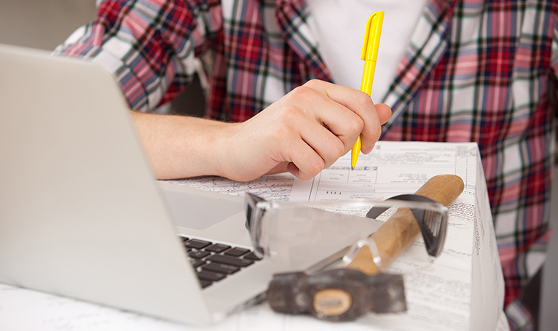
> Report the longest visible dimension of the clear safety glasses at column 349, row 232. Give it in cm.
14.8 centimetres.
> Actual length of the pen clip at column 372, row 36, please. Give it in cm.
5.0 centimetres.
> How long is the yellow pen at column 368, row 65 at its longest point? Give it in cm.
15.6 centimetres.
